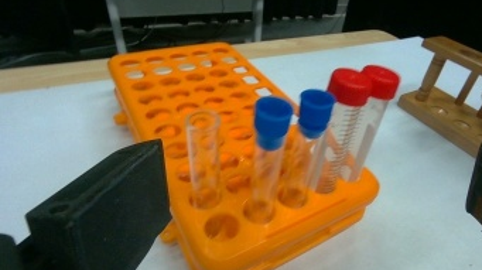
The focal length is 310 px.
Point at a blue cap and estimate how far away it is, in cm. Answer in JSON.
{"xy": [272, 108], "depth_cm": 12.7}
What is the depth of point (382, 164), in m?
0.290
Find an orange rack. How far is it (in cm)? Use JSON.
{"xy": [177, 79], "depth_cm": 27.2}
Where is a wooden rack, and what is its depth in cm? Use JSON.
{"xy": [460, 122], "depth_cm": 34.2}
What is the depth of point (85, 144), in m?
0.261
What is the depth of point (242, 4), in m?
1.736
